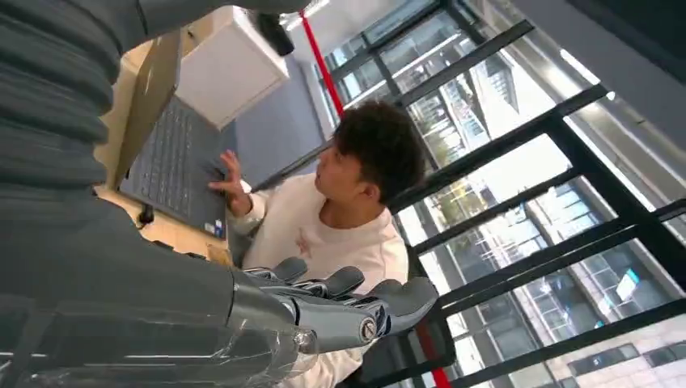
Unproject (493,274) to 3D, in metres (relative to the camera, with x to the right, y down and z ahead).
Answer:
(1.486, 0.772, 3.449)

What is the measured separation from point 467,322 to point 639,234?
66.89 inches

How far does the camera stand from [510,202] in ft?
12.117

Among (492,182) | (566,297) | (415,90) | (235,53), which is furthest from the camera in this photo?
(415,90)

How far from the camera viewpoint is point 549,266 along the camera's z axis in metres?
3.260

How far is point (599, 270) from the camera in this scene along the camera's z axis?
3.089m

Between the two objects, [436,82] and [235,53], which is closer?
[235,53]

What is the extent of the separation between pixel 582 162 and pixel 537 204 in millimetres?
626

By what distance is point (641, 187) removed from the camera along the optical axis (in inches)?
126.46

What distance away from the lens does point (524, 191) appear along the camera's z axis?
365.6 cm

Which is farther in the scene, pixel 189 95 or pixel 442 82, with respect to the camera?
pixel 442 82

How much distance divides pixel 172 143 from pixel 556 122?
4.213 metres

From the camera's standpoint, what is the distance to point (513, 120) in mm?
4207

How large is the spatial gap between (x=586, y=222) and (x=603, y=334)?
100.1cm

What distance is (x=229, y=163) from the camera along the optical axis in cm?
88.6

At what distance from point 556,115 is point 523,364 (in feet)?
8.792

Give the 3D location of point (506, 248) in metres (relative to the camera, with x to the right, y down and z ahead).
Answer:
(1.655, 0.531, 3.553)

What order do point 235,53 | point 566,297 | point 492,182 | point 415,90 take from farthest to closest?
point 415,90 → point 492,182 → point 566,297 → point 235,53

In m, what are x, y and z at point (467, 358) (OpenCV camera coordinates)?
(1.162, 1.517, 3.251)

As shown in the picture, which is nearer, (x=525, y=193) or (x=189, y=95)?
(x=189, y=95)

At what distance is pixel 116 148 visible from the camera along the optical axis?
0.653 m

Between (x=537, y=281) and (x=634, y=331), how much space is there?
764 mm

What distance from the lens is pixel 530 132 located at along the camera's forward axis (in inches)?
155.75
